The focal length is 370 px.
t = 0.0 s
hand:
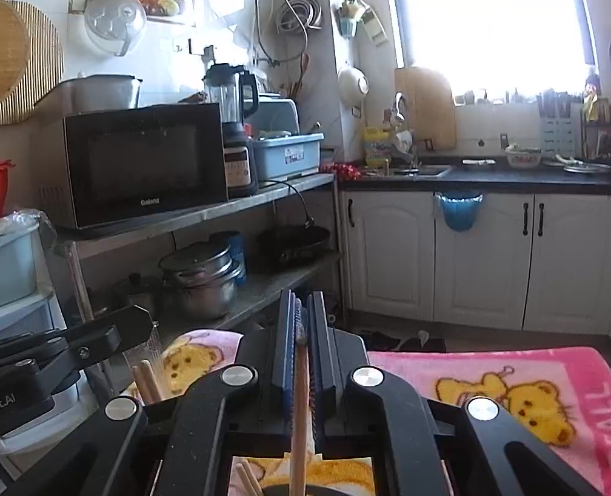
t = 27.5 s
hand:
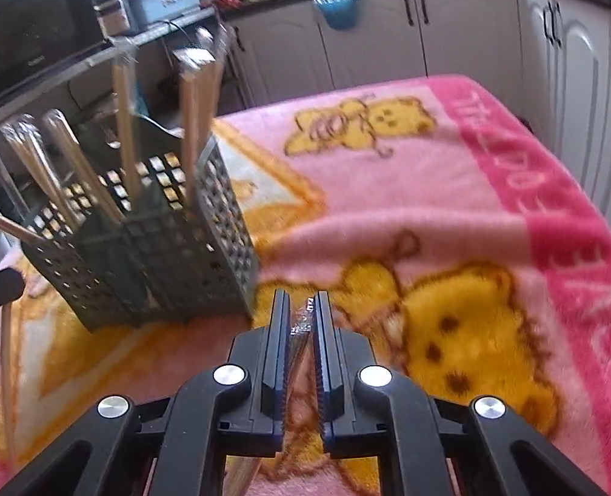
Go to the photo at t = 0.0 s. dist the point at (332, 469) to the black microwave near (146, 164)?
Approximately 0.7m.
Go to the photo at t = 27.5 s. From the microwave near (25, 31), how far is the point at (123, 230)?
Approximately 0.9m.
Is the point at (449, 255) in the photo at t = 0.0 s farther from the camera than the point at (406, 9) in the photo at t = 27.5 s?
Yes.
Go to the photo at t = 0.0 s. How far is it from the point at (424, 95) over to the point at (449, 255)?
Approximately 0.9m.
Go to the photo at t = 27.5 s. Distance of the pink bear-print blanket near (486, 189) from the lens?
Approximately 0.3m.
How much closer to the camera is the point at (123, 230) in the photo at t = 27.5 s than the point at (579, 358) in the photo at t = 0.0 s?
0.3m.
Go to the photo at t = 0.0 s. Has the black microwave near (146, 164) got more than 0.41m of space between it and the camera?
Yes.
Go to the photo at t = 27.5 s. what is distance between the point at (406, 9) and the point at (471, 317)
Approximately 1.4m.
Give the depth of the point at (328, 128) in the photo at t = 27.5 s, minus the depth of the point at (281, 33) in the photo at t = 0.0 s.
-1.2m.
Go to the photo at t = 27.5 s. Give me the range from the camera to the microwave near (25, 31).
Approximately 0.6m.
